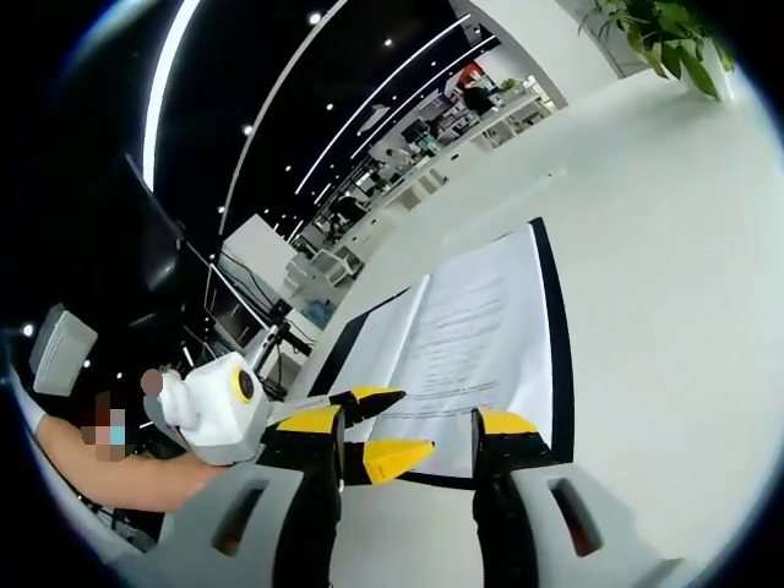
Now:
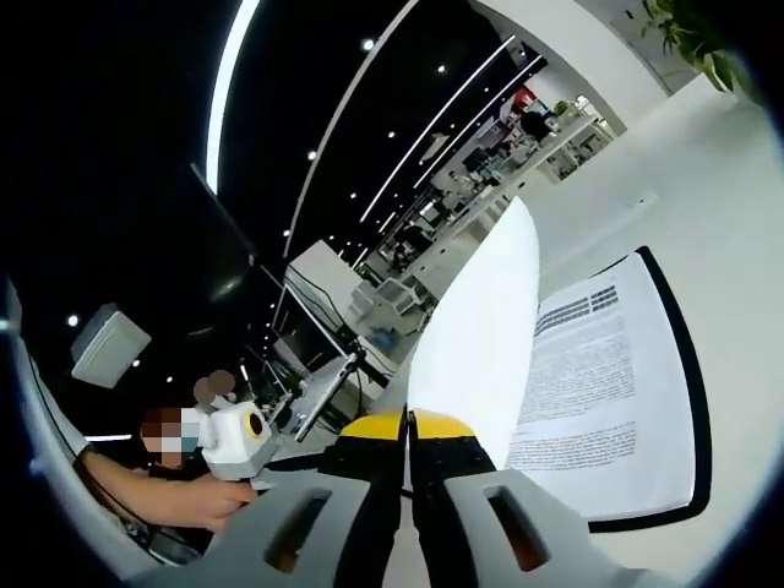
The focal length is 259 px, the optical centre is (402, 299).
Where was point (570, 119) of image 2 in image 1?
[515, 96]
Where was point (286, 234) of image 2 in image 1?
[221, 211]
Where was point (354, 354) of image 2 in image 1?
[276, 326]
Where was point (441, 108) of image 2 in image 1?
[384, 80]
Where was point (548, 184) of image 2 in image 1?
[482, 155]
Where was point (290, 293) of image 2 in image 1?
[216, 272]
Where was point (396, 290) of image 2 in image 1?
[329, 262]
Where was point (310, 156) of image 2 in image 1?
[246, 131]
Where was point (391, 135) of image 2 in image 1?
[329, 107]
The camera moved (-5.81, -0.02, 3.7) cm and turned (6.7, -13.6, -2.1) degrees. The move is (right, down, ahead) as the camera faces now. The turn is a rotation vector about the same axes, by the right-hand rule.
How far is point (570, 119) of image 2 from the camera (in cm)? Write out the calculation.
Same point in image 1: (515, 96)
Lens distortion: too large to triangulate
Depth by eye ~ 276.7 cm
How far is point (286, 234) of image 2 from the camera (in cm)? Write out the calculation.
Same point in image 1: (221, 211)
Lens distortion: too large to triangulate
Depth by eye ~ 387.8 cm
